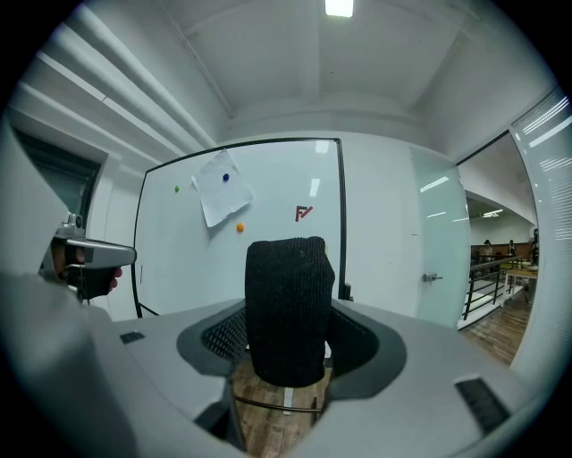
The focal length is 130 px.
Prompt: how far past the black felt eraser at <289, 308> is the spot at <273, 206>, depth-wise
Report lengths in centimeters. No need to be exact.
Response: I'd say 41 centimeters.

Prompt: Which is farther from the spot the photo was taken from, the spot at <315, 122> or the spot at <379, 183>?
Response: It's the spot at <315, 122>.

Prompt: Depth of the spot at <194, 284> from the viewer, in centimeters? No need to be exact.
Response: It's about 50 centimeters away.

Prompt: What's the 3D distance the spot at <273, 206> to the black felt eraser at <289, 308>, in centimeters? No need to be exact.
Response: Best guess: 43 centimeters.

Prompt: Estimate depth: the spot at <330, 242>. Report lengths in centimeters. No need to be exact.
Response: About 45 centimeters.

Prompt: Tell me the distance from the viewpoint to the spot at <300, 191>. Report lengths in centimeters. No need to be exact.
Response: Looks like 48 centimeters.

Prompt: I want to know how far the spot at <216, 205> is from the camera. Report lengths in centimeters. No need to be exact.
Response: About 51 centimeters from the camera.

